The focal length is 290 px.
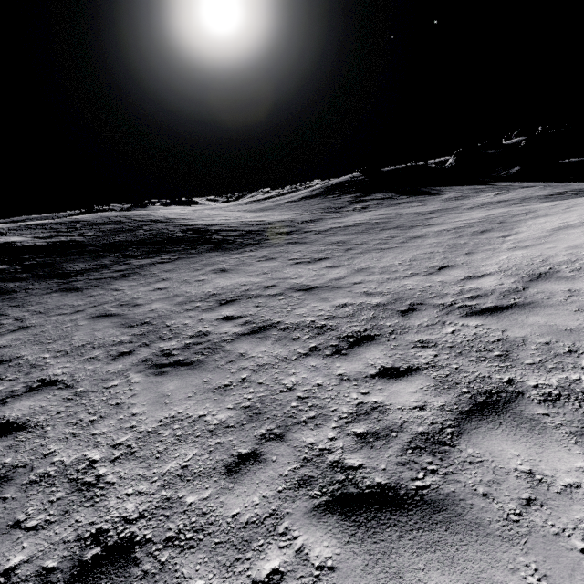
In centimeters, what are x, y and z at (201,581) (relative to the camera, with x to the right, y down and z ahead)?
(-69, 221, 223)

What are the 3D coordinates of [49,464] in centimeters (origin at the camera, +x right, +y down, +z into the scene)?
(-297, 211, 358)

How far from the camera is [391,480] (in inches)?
105

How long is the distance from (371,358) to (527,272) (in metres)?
4.39

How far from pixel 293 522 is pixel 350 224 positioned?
1529 cm

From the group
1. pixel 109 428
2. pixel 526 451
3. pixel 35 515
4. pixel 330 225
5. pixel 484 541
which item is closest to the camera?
pixel 484 541

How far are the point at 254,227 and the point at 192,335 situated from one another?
12645 millimetres

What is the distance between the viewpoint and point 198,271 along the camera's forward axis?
11.2m

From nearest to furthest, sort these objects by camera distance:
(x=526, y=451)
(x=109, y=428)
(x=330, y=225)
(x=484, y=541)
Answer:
1. (x=484, y=541)
2. (x=526, y=451)
3. (x=109, y=428)
4. (x=330, y=225)

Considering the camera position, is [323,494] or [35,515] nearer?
[323,494]

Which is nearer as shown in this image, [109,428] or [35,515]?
[35,515]

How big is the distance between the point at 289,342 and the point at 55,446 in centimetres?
364

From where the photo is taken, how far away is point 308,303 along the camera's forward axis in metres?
7.07

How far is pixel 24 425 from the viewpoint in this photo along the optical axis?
14.3 feet

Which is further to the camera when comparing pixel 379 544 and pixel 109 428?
pixel 109 428

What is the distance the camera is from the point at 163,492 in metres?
2.98

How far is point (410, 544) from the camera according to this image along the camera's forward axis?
2.17m

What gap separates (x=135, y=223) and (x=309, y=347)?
68.9 feet

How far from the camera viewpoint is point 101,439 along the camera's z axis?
3.84 meters

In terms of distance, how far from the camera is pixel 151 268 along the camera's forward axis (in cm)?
1236

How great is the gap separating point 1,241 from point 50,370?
18.1 m

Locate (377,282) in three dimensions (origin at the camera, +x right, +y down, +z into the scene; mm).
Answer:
(2218, -249, 7590)

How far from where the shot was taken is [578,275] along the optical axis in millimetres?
5512
